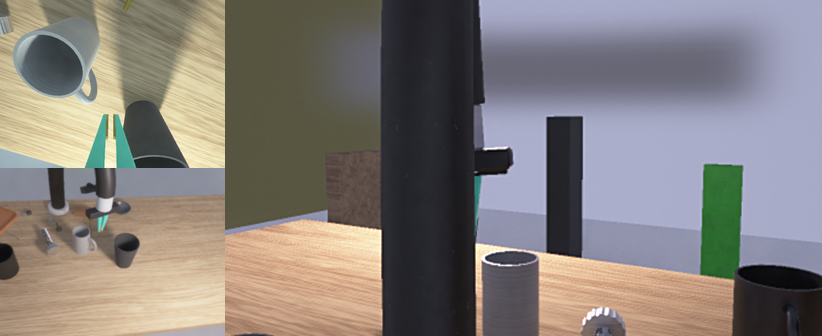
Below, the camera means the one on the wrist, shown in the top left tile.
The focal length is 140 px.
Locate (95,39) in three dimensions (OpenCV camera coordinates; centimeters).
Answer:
(-2.2, -5.5, 17.5)

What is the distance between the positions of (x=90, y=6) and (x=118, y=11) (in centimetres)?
3.7

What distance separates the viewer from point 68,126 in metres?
0.305

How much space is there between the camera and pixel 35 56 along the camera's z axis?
153 millimetres

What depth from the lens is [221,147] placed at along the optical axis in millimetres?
311

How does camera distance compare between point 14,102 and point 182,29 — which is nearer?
point 182,29

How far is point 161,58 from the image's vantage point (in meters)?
0.215

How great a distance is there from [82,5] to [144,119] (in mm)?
179

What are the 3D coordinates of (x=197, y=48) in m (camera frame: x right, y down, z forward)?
(0.122, -0.051, 0.203)

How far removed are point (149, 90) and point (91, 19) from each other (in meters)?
0.146

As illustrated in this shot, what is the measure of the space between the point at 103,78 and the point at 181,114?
16.4 cm

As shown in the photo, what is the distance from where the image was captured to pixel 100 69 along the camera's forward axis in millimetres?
230

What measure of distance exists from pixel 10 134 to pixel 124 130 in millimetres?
290

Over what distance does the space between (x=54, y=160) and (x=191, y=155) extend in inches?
13.80

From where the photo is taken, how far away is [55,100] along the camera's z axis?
269 millimetres

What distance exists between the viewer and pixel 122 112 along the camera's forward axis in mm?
275

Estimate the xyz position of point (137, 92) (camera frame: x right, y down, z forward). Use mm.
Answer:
(44, 15, 249)

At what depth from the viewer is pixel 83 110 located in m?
0.279

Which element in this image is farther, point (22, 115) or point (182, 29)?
point (22, 115)

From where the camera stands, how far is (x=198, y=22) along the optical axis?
187 millimetres
